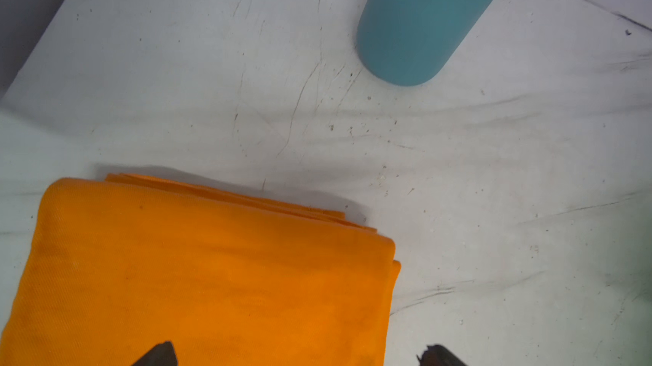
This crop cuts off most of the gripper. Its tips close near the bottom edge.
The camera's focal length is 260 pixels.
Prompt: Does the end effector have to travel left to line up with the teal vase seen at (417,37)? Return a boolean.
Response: false

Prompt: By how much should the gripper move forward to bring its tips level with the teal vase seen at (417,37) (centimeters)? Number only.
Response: 19.6

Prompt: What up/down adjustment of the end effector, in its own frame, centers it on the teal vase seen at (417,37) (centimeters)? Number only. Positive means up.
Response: 11.6

